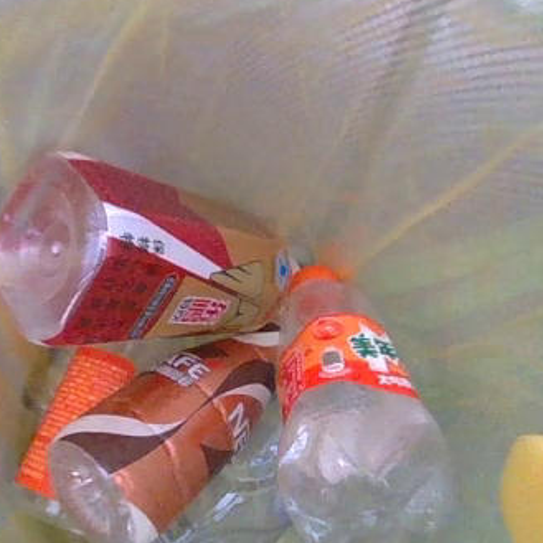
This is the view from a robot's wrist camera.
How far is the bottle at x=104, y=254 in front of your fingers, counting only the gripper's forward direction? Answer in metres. Roughly 0.127 metres
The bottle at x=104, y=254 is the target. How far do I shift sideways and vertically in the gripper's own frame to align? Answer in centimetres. Left by 2.6 centimetres, down by 3.6 centimetres
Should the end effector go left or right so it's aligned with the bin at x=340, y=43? Right
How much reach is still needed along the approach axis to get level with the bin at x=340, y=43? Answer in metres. Roughly 0.129 metres
